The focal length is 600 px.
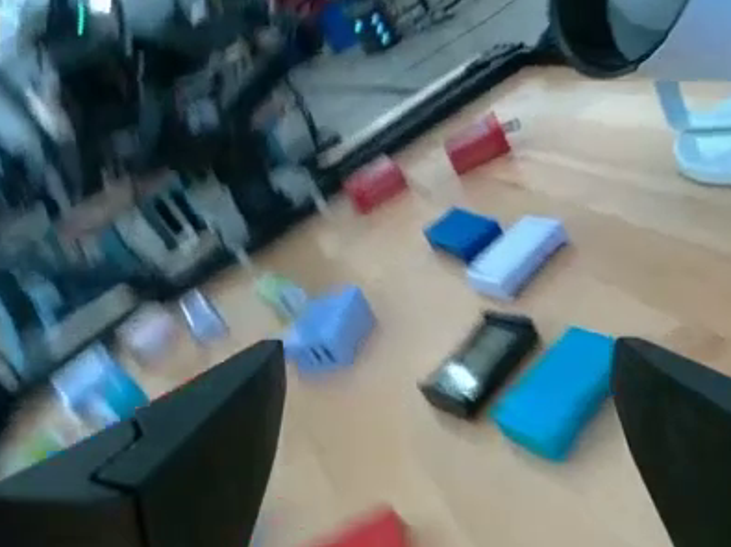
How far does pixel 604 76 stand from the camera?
0.301 meters

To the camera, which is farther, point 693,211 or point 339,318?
point 339,318

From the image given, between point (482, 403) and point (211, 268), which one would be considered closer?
point (482, 403)

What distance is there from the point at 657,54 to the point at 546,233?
13.0 cm

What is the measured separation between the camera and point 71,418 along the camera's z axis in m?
0.585

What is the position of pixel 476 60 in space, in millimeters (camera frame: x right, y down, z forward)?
(148, -284, 788)

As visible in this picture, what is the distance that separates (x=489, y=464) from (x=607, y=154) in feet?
0.905

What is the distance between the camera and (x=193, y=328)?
55.5cm

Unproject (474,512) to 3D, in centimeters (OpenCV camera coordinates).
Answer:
(4.7, 10.3, 25.8)

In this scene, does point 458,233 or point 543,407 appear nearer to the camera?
point 543,407

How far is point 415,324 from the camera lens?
40.0 centimetres

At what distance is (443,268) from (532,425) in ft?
0.643

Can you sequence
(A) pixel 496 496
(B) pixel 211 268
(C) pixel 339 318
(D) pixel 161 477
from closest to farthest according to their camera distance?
(D) pixel 161 477 < (A) pixel 496 496 < (C) pixel 339 318 < (B) pixel 211 268

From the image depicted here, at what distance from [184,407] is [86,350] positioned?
0.676m

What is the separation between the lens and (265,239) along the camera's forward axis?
2.273 feet

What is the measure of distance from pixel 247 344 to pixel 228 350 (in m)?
0.024

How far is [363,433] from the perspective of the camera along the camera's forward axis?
1.119ft

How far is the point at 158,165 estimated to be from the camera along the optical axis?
0.527 meters

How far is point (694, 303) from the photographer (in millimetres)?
282

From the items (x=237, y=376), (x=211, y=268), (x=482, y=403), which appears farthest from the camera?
(x=211, y=268)

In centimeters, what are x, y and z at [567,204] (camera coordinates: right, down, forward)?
(14.3, -4.9, 41.8)

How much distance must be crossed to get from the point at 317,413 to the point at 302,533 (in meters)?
0.086

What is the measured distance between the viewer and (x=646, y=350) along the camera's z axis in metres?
0.096
